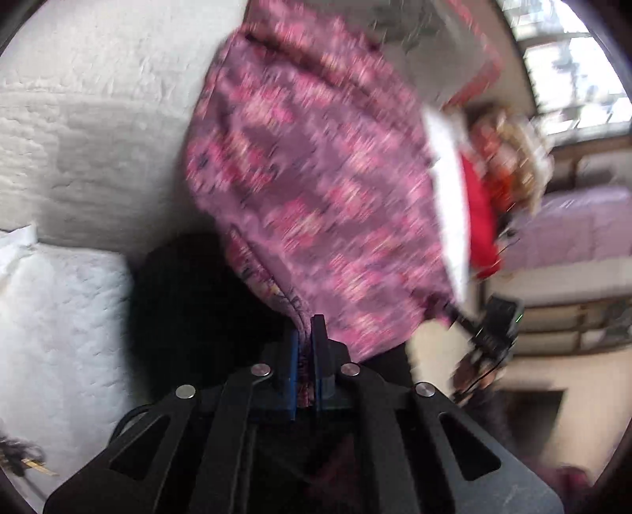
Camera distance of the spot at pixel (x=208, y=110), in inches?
6.8 inches
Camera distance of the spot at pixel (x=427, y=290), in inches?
14.8 inches
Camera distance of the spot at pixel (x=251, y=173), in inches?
8.0 inches
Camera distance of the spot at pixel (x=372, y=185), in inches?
12.0 inches
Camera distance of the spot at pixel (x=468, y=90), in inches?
20.3 inches
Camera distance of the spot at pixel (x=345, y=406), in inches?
2.5 inches
